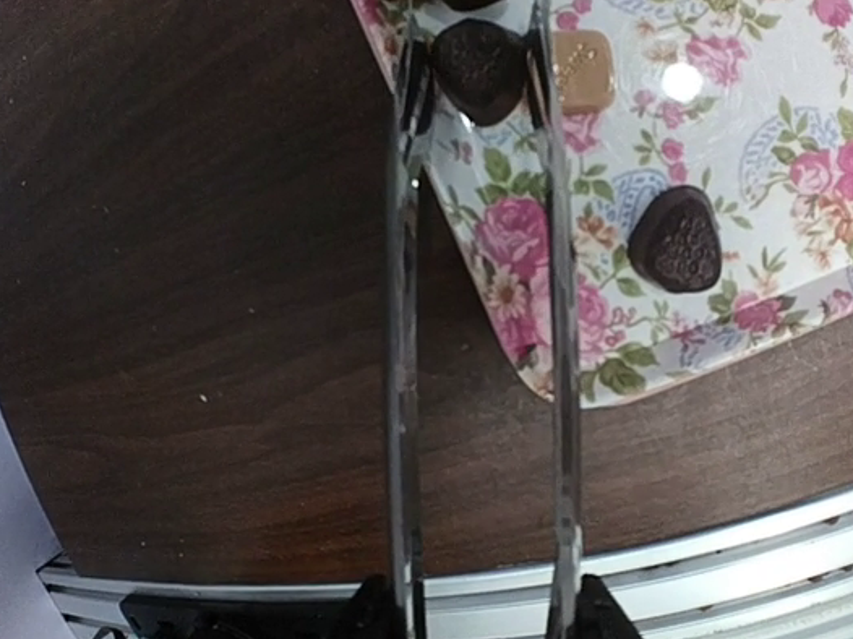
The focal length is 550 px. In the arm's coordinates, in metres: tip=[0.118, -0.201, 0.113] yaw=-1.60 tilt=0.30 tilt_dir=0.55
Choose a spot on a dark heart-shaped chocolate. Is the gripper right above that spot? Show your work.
Dark heart-shaped chocolate: pixel (673, 245)
Going straight down, the gripper lands at: (531, 412)
Offset right in the image ≈ 0.043 m
Offset up in the image ≈ 0.062 m
Image right, in the arm's axes = (cos(yaw), sin(yaw)) = (cos(-1.60), sin(-1.60)) = (-0.029, -1.000)
Image up, in the arm's axes = (-sin(yaw), cos(yaw)) = (1.000, -0.029)
Move = offset right × image right + offset up × image up = 0.043 × (-0.029, -1.000) + 0.062 × (1.000, -0.029) = (0.061, -0.045) m
New position = tip + move = (0.118, -0.201) + (0.061, -0.045) = (0.179, -0.246) m
Distance to move = √(0.061² + (-0.045)²) = 0.076 m
Lined up (within 0.02 m)? 0.076 ≥ 0.02, so no
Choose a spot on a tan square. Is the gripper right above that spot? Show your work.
Tan square: pixel (582, 57)
Going straight down, the gripper lands at: (531, 412)
Offset right in the image ≈ 0.017 m
Offset up in the image ≈ 0.120 m
Image right, in the arm's axes = (cos(yaw), sin(yaw)) = (cos(-1.60), sin(-1.60)) = (-0.029, -1.000)
Image up, in the arm's axes = (-sin(yaw), cos(yaw)) = (1.000, -0.029)
Move = offset right × image right + offset up × image up = 0.017 × (-0.029, -1.000) + 0.120 × (1.000, -0.029) = (0.120, -0.020) m
New position = tip + move = (0.118, -0.201) + (0.120, -0.020) = (0.238, -0.221) m
Distance to move = √(0.120² + (-0.020)²) = 0.122 m
Lined up (within 0.02 m)? 0.122 ≥ 0.02, so no
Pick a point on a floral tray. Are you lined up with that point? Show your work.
Floral tray: pixel (803, 86)
Going straight down, the gripper lands at: (531, 412)
Offset right in the image ≈ 0.091 m
Offset up in the image ≈ 0.117 m
Image right, in the arm's axes = (cos(yaw), sin(yaw)) = (cos(-1.60), sin(-1.60)) = (-0.029, -1.000)
Image up, in the arm's axes = (-sin(yaw), cos(yaw)) = (1.000, -0.029)
Move = offset right × image right + offset up × image up = 0.091 × (-0.029, -1.000) + 0.117 × (1.000, -0.029) = (0.114, -0.094) m
New position = tip + move = (0.118, -0.201) + (0.114, -0.094) = (0.232, -0.295) m
Distance to move = √(0.114² + (-0.094)²) = 0.148 m
Lined up (within 0.02 m)? 0.148 ≥ 0.02, so no
